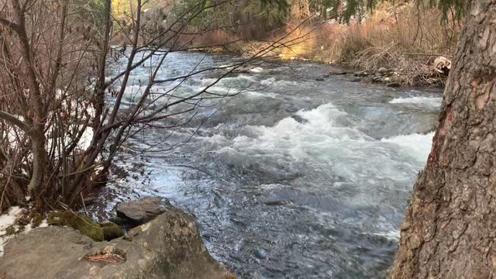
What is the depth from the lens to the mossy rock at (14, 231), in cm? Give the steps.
Opposite edges: (5, 231), (25, 228)
True size across the view ≈ 14.4 cm
Size in pixels = sqrt((25 - 5)^2 + (231 - 228)^2) = 20 px
Focal length ≈ 410 px
Depth = focal length * true size / size in pixels = 410 * 14.4 / 20 = 295.2 cm
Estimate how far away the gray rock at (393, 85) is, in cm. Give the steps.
Opposite edges: (387, 85), (401, 85)
True size across the view ≈ 36.7 cm
Size in pixels = 401 - 387 = 14 px
Depth = focal length * true size / size in pixels = 410 * 36.7 / 14 = 1074.8 cm
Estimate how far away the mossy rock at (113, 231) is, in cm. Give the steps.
Opposite edges: (102, 231), (124, 231)
True size across the view ≈ 17.8 cm
Size in pixels = 124 - 102 = 22 px
Depth = focal length * true size / size in pixels = 410 * 17.8 / 22 = 331.7 cm
